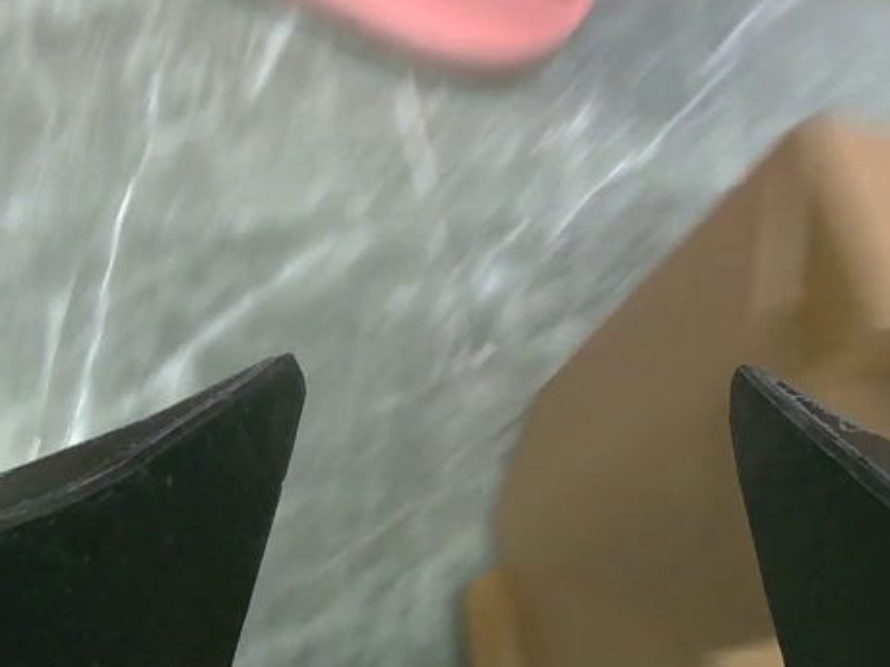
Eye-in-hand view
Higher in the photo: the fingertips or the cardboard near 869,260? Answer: The cardboard near 869,260
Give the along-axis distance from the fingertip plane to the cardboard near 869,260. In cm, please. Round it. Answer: 3 centimeters
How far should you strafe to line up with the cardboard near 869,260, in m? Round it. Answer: Right by 0.08 meters
